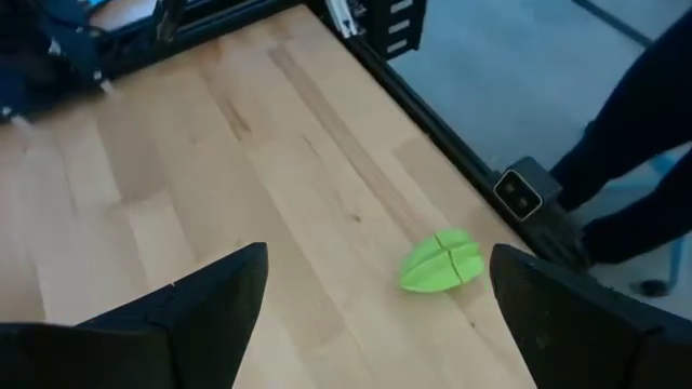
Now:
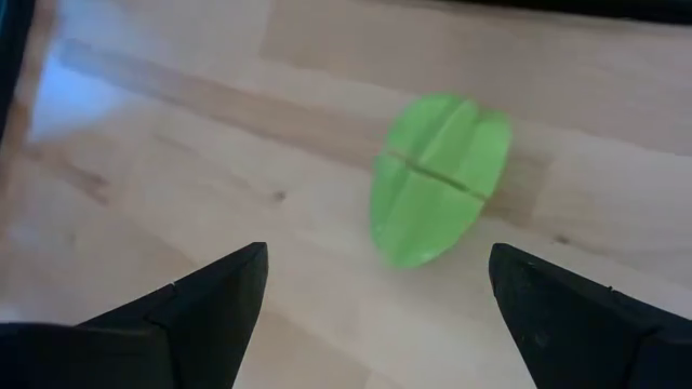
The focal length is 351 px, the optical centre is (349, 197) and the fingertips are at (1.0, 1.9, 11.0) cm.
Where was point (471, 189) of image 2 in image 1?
[459, 274]
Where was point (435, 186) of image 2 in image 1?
[448, 263]
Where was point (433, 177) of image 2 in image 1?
[450, 259]
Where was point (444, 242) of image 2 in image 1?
[432, 288]
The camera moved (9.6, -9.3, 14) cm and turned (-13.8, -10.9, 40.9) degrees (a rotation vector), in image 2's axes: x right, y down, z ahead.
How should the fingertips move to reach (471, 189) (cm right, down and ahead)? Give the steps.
In image 1: (459, 274)
Lens distortion: small
Corrected for the turn = (459, 274) rotated by (13.8, 10.9, -40.9) degrees = (530, 75)
Shift in y = 75 - 189 = -114 px
Pixels from centre = 75 - 197 = -122 px
Depth = (focal length × move down - pixels from centre × move ahead) / shift = (351 × (-9.3) - (-122) × 14) / (-114) = (-3264.3 - (-1708)) / (-114) = -1556.3 / (-114) = 13.7 cm
Right of the camera = (x - centre x) × depth / focal length = (471 - 349) × 13.7 / 351 = 4.8 cm
Down from the camera = (y - centre y) × depth / focal length = (189 - 197) × 13.7 / 351 = -0.3 cm
From the fingertips = (right, down, depth) - fingertips = (4.8, -0.3, 13.7) - (1.0, 1.9, 11.0) = (3.8, -2.2, 2.7) cm
If I closed now, would that point be between the fingertips? no
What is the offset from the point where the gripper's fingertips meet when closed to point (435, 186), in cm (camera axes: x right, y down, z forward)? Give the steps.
In image 1: (448, 263)
Lens distortion: small
Corrected for the turn = (448, 263) rotated by (13.8, 10.9, -40.9) degrees = (512, 74)
Shift in y = 74 - 186 = -112 px
Pixels from centre = 74 - 197 = -123 px
Depth = (focal length × move down - pixels from centre × move ahead) / shift = (351 × (-9.3) - (-123) × 14) / (-112) = (-3264.3 - (-1722)) / (-112) = -1542.3 / (-112) = 13.8 cm
Right of the camera = (x - centre x) × depth / focal length = (435 - 349) × 13.8 / 351 = 3.4 cm
Down from the camera = (y - centre y) × depth / focal length = (186 - 197) × 13.8 / 351 = -0.4 cm
From the fingertips = (right, down, depth) - fingertips = (3.4, -0.4, 13.8) - (1.0, 1.9, 11.0) = (2.4, -2.3, 2.8) cm
If I closed now, would that point be between the fingertips? no
